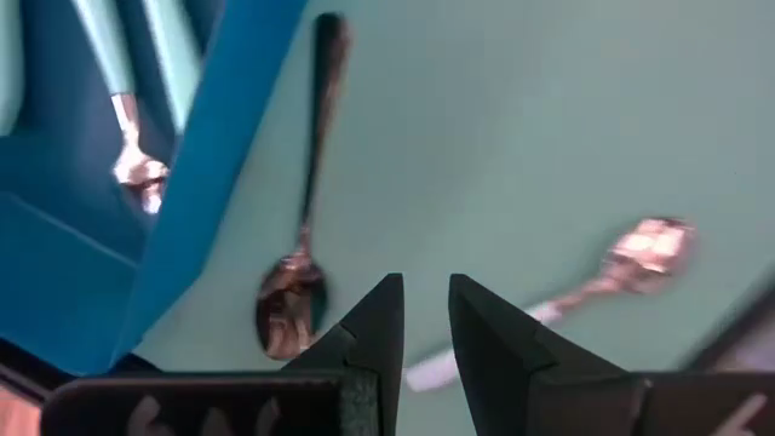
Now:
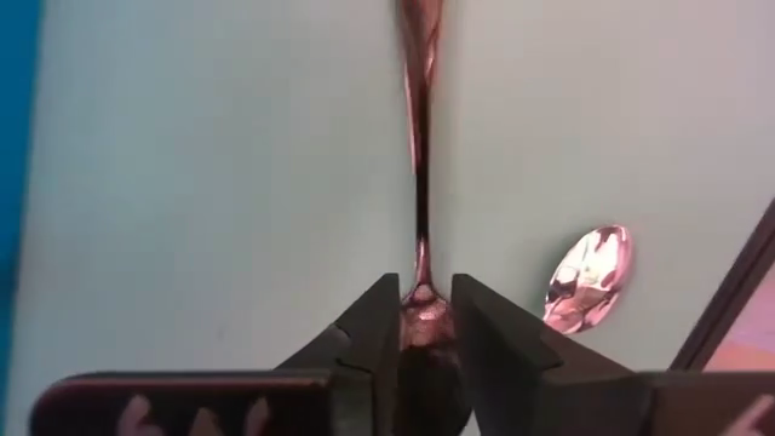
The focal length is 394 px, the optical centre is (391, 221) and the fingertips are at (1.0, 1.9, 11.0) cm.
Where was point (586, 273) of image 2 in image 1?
[643, 252]
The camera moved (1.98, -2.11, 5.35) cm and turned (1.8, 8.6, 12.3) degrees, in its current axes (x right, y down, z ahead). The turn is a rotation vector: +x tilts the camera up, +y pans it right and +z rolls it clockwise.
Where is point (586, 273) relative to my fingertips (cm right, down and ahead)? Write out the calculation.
In image 1: (643, 252)
Lens distortion: small
Without the rotation = (643, 252) rotated by (-1.8, -8.6, -12.3) degrees = (569, 217)
Parallax in y = 217 - 273 = -56 px
Pixels from centre = 217 - 221 = -4 px
Depth = (focal length * move down - pixels from centre * move ahead) / parallax = (394 * (-2.11) - (-4) * 5.35) / (-56) = (-831.34 - (-21.4)) / (-56) = -809.94 / (-56) = 14.5 cm
Right of the camera = (x - centre x) * depth / focal length = (586 - 391) * 14.5 / 394 = 7.2 cm
Down from the camera = (y - centre y) * depth / focal length = (273 - 221) * 14.5 / 394 = 1.9 cm
From the fingertips = (right, down, depth) - fingertips = (7.2, 1.9, 14.5) - (1.0, 1.9, 11.0) = (6.2, 0.0, 3.5) cm
Between the fingers? no
